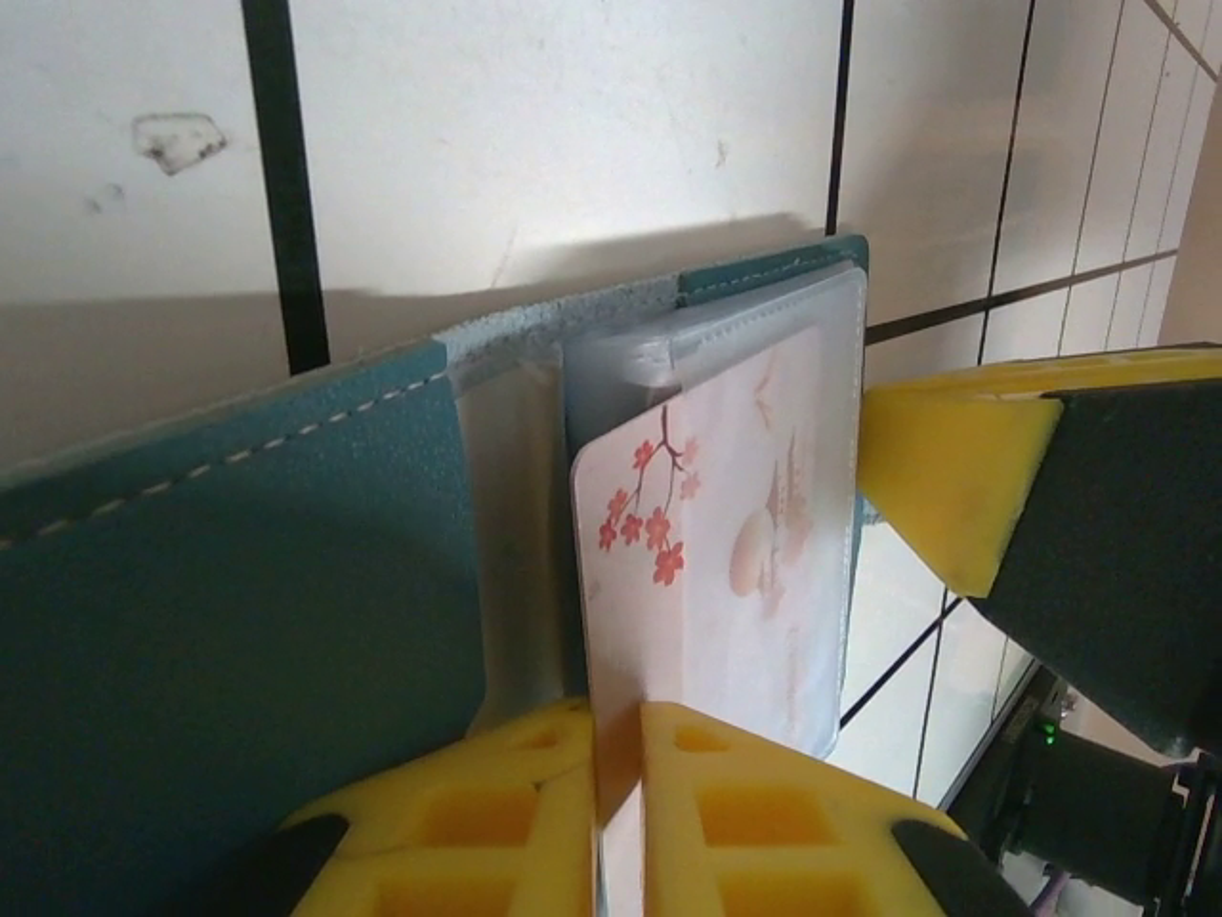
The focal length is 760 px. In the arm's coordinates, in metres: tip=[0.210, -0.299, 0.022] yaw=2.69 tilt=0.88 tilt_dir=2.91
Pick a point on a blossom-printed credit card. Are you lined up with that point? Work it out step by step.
Blossom-printed credit card: at (716, 554)
Spot straight below the gripper: (551, 702)
Offset right in the image ≈ 0.017 m
Offset up in the image ≈ 0.019 m
Image right, in the arm's axes = (cos(yaw), sin(yaw)) = (cos(2.69), sin(2.69)) = (-0.900, 0.436)
Image up, in the arm's axes = (-sin(yaw), cos(yaw)) = (-0.436, -0.900)
Move = offset right × image right + offset up × image up = 0.017 × (-0.900, 0.436) + 0.019 × (-0.436, -0.900) = (-0.024, -0.010) m
Goal = tip + move = (0.210, -0.299) + (-0.024, -0.010) = (0.186, -0.309) m
Length of the move = √((-0.024)² + (-0.010)²) = 0.026 m
Lined up (within 0.02 m)? 0.026 ≥ 0.02, so no
